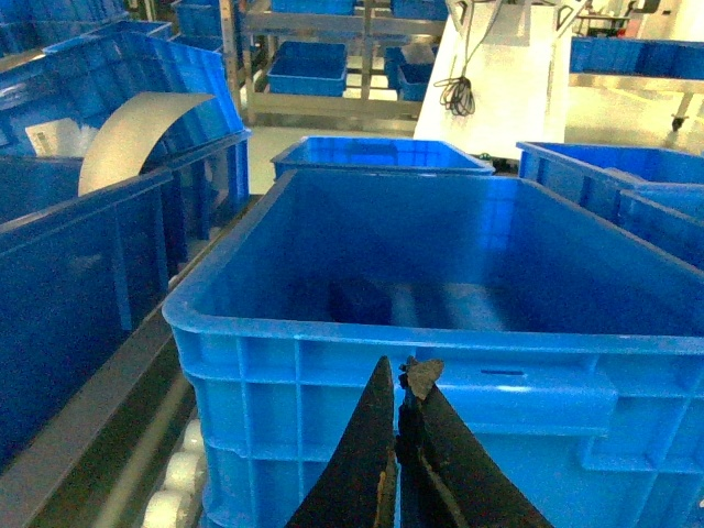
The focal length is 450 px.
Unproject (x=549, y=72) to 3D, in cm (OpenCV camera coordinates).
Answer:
(63.3, -69.3, 150.5)

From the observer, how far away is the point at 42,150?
2.024 ft

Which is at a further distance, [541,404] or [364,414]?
[541,404]

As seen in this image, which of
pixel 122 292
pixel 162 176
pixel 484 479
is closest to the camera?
pixel 484 479

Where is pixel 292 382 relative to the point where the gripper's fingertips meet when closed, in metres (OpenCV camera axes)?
(-0.042, 0.028, 0.109)

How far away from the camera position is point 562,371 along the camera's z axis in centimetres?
20.8

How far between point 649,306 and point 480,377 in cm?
20.7

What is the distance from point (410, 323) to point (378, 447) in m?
0.494

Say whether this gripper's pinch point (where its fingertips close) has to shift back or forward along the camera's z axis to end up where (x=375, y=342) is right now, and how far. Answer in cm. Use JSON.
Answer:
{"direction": "forward", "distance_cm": 9.6}

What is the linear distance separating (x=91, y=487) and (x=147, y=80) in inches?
20.86

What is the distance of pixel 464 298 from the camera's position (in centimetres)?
61.7

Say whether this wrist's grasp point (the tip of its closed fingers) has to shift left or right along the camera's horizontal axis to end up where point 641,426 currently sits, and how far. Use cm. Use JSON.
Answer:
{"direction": "right", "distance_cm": 13.4}

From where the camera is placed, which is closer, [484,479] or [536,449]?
[484,479]

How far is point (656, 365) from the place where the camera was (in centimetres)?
21.0

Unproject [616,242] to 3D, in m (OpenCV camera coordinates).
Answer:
(0.215, -0.028, 0.377)

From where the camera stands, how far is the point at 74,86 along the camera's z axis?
1.914 feet

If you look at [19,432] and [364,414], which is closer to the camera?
[364,414]

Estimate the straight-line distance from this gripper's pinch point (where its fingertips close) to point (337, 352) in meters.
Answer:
0.109

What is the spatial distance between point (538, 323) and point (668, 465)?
295mm

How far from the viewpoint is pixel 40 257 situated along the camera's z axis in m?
0.343

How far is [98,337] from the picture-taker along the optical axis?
0.443 m

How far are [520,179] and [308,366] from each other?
18.96 inches

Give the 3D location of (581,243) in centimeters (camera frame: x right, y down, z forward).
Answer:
(21.2, -3.1, 43.2)

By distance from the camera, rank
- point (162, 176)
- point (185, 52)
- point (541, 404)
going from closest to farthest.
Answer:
point (541, 404) → point (162, 176) → point (185, 52)

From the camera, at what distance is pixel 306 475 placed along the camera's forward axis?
0.783 ft

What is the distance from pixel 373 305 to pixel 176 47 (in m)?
0.549

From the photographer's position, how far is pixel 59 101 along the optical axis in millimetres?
592
